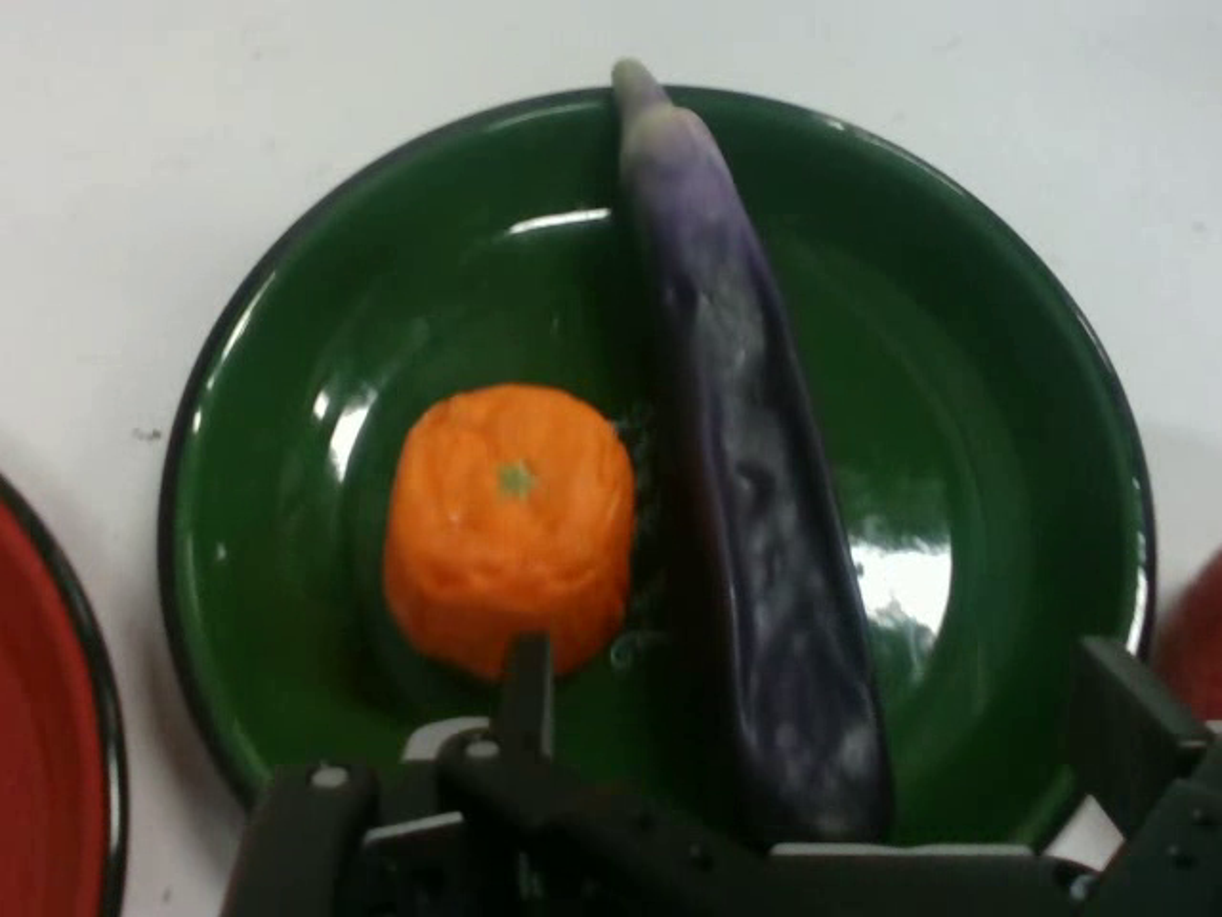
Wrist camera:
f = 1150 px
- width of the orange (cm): 5.3
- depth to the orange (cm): 23.4
